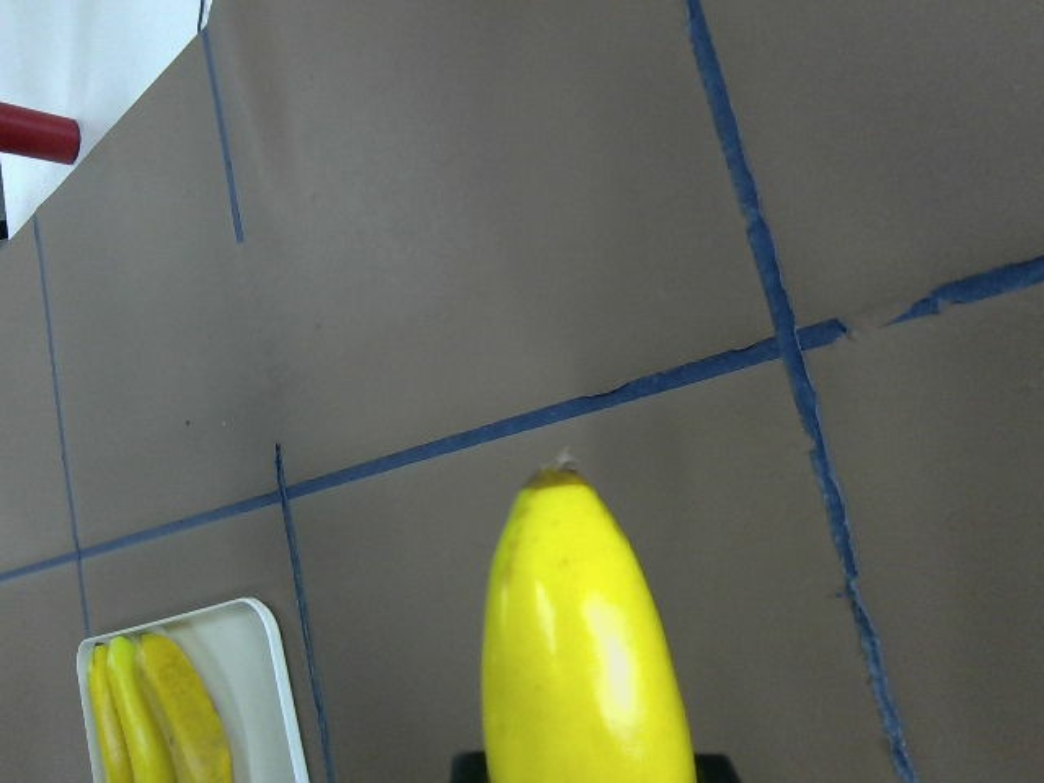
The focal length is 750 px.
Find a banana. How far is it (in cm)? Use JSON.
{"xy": [581, 700], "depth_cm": 13.1}
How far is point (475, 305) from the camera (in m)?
0.452
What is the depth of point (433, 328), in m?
0.475
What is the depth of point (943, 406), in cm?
29.9
